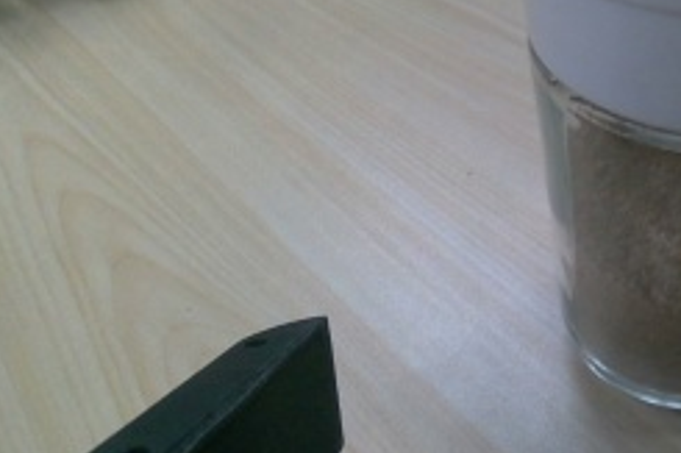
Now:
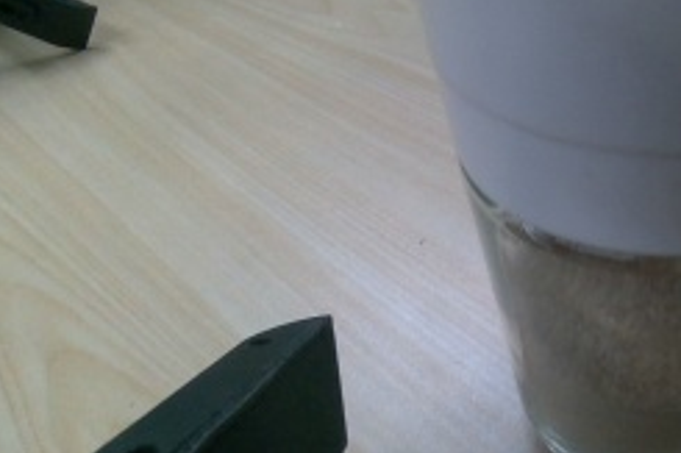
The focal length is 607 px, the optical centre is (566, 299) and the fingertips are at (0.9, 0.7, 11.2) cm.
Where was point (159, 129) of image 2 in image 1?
[216, 55]
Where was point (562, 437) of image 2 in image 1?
[605, 353]
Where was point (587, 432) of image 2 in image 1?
[632, 345]
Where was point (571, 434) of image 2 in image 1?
[614, 350]
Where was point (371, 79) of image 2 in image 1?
[423, 16]
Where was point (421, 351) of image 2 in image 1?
[464, 275]
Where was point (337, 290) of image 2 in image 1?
[386, 214]
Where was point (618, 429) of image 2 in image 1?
[663, 340]
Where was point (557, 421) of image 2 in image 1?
[601, 334]
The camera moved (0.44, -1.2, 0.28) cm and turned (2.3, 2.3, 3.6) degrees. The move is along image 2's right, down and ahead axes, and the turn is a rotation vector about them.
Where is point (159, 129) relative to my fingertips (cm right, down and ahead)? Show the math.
Match in image 1: (216, 55)
Lens distortion: small
Corrected for the turn = (216, 55) rotated by (-2.3, -2.3, -3.6) degrees = (174, 101)
Shift in y = 101 - 129 = -28 px
Pixels from centre = 101 - 299 = -198 px
Depth = (focal length × move down - pixels from centre × move ahead) / shift = (607 × (-1.2) - (-198) × 0.28) / (-28) = (-728.4 - (-55.44)) / (-28) = -672.96 / (-28) = 24.0 cm
Right of the camera ≈ -16.3 cm
Down from the camera ≈ -6.8 cm
From the fingertips = (right, down, depth) - fingertips = (-16.3, -6.8, 24.0) - (0.9, 0.7, 11.2) = (-17.2, -7.5, 12.8) cm
Between the fingers? no
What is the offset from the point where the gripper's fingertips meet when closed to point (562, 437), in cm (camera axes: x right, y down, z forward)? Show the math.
Match in image 1: (605, 353)
Lens distortion: small
Corrected for the turn = (605, 353) rotated by (-2.3, -2.3, -3.6) degrees = (585, 376)
Shift in y = 376 - 437 = -61 px
Pixels from centre = 376 - 299 = 77 px
Depth = (focal length × move down - pixels from centre × move ahead) / shift = (607 × (-1.2) - 77 × 0.28) / (-61) = (-728.4 - 21.56) / (-61) = -749.96 / (-61) = 12.3 cm
Right of the camera = (x - centre x) × depth / focal length = (562 - 566) × 12.3 / 607 = -0.1 cm
Down from the camera = (y - centre y) × depth / focal length = (437 - 299) × 12.3 / 607 = 2.8 cm
From the fingertips = (right, down, depth) - fingertips = (-0.1, 2.8, 12.3) - (0.9, 0.7, 11.2) = (-1.0, 2.1, 1.1) cm
Between the fingers? no
